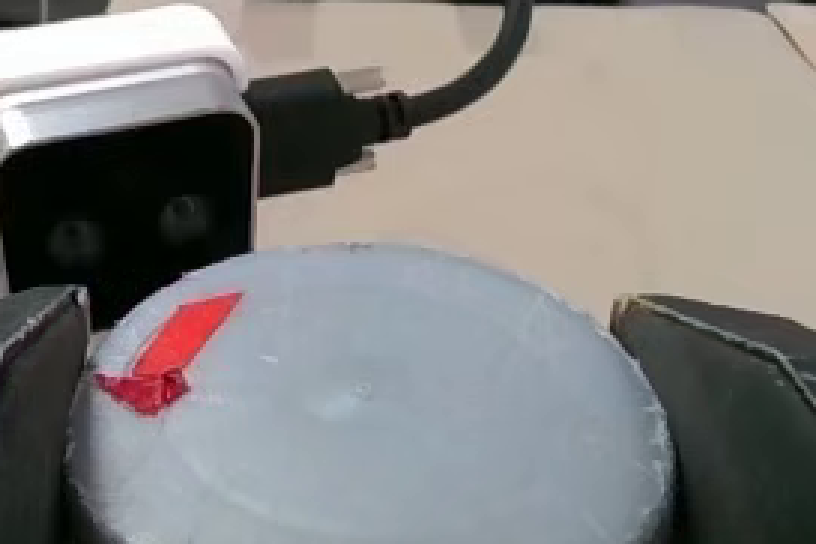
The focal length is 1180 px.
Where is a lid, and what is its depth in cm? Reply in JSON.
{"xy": [375, 482], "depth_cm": 8.5}
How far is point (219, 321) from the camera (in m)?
0.101
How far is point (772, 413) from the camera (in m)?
0.077
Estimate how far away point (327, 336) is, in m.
0.099
